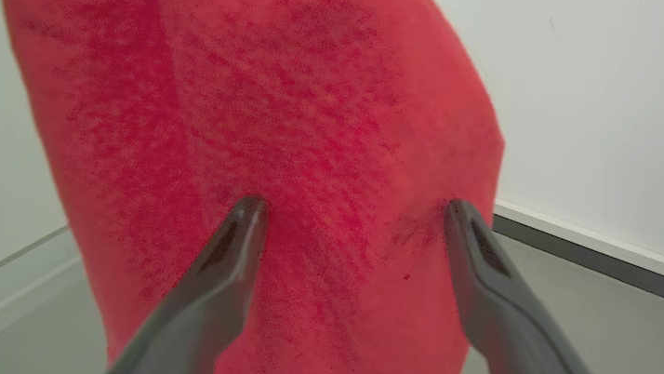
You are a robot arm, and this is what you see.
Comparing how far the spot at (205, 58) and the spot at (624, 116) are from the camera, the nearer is the spot at (205, 58).
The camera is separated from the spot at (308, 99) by 103 millimeters.
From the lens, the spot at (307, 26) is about 96 millimeters away.
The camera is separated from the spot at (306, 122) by 106 millimeters.
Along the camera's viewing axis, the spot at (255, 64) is 100 millimeters out.
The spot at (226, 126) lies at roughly 108 millimeters from the camera.
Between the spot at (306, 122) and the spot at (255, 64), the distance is 17 millimeters.
